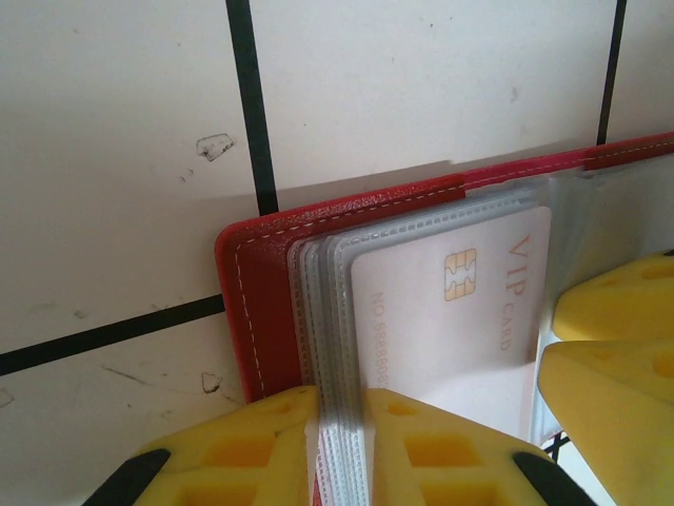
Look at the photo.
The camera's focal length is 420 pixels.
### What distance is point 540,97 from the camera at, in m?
approximately 0.103 meters

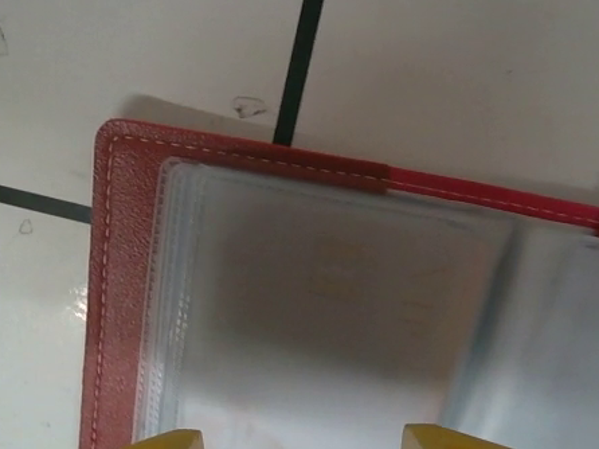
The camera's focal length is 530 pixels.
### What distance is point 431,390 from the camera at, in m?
approximately 0.111 meters

